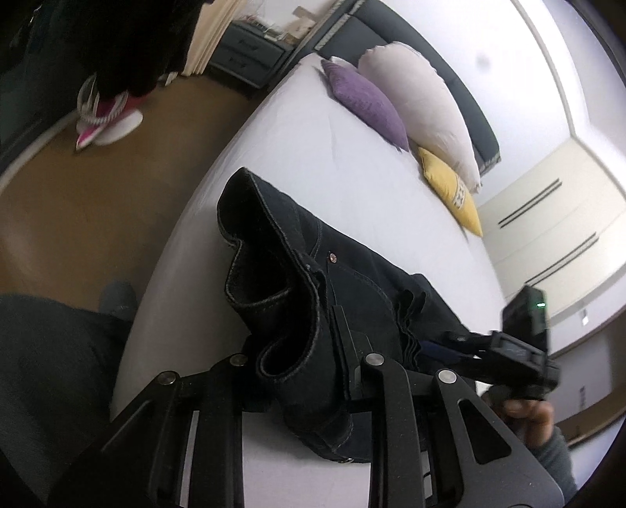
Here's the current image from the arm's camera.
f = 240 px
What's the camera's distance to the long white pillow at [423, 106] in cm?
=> Approximately 96.3 centimetres
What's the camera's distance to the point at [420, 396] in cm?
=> Approximately 6.8 centimetres
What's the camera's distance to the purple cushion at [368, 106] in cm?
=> Approximately 75.5 centimetres
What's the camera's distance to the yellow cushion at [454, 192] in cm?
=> Approximately 96.3 centimetres
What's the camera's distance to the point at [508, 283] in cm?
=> Approximately 205.1 centimetres
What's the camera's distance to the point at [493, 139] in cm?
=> Approximately 149.3 centimetres
